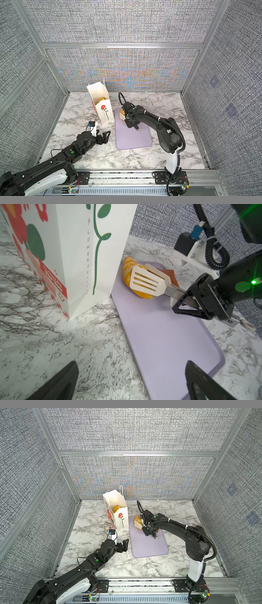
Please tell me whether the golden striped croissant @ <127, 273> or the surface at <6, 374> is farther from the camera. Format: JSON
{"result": "golden striped croissant @ <127, 273>"}
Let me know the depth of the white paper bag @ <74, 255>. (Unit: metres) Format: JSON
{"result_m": 0.128}
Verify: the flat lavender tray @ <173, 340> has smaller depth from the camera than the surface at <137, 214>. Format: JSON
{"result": true}
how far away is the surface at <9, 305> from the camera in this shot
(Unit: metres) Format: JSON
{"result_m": 0.194}
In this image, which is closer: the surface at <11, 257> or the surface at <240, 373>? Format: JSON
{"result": "surface at <11, 257>"}
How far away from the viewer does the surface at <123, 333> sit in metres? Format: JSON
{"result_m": 0.247}
